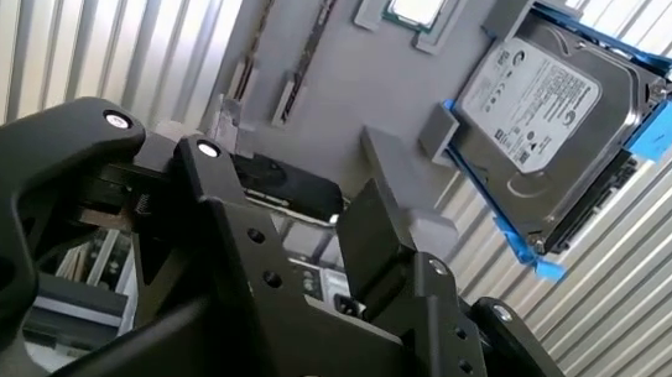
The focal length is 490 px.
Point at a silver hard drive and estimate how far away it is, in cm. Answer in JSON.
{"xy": [550, 106], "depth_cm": 26.9}
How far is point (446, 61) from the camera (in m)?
0.350
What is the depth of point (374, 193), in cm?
14.6
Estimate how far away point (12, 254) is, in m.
0.062
